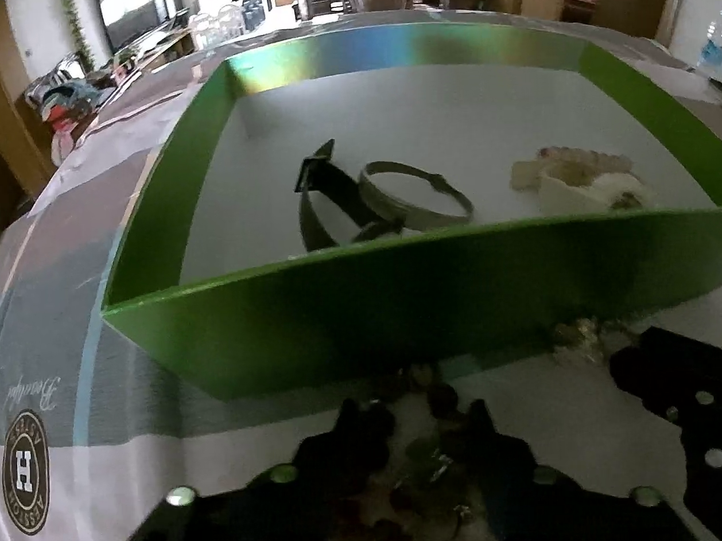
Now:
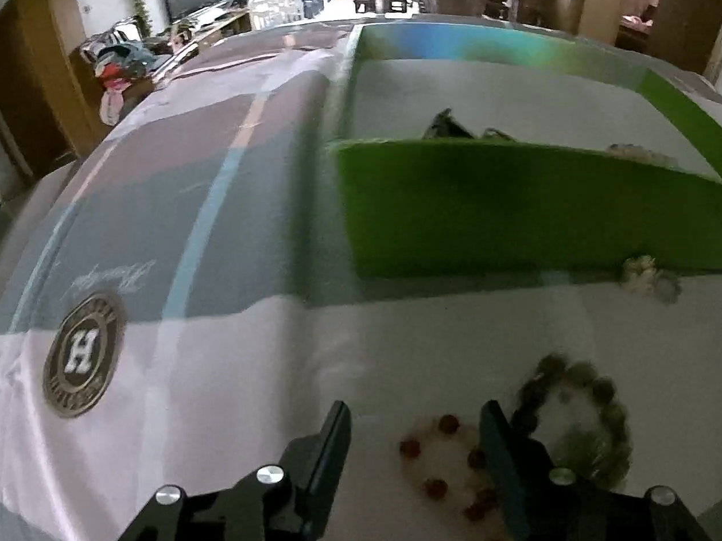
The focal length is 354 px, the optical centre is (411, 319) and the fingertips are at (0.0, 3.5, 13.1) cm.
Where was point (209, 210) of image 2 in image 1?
[97, 315]
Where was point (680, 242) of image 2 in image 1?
[637, 281]
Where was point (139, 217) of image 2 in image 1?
[48, 319]
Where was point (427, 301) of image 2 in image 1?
[304, 420]
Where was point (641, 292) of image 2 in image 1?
[580, 364]
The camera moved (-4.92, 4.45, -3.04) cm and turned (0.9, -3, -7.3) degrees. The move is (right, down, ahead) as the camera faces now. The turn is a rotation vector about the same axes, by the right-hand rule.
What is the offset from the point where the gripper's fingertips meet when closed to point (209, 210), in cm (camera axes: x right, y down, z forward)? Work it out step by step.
In image 1: (97, 315)
Lens distortion: too large to triangulate
Depth ≈ 18.8 cm
Right of the camera ≈ -12.7 cm
Down from the camera ≈ -6.8 cm
From the fingertips = (right, down, depth) - fingertips = (-12.7, -6.8, 18.8) - (0.0, 3.5, 13.1) = (-12.7, -10.3, 5.7) cm
Between the fingers? no
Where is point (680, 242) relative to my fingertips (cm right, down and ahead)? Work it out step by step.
In image 1: (637, 281)
Lens distortion: too large to triangulate
Depth ≈ 14.7 cm
Right of the camera ≈ 14.5 cm
Down from the camera ≈ -4.2 cm
From the fingertips = (right, down, depth) - fingertips = (14.5, -4.2, 14.7) - (0.0, 3.5, 13.1) = (14.5, -7.7, 1.6) cm
Between the fingers? no
